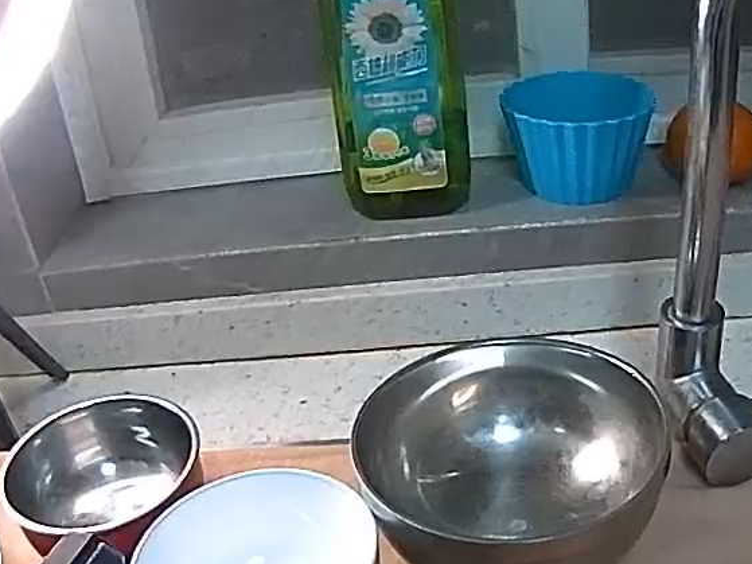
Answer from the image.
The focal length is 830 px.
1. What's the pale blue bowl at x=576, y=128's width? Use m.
I'd say 0.092 meters.
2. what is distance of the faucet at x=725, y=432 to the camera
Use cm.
The depth is 40.0 centimeters.
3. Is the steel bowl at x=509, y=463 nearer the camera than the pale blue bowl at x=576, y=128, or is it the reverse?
the steel bowl
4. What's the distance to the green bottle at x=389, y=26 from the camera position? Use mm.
The green bottle at x=389, y=26 sits about 502 millimeters away.
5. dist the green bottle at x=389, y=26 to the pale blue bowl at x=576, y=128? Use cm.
roughly 13.9 centimeters
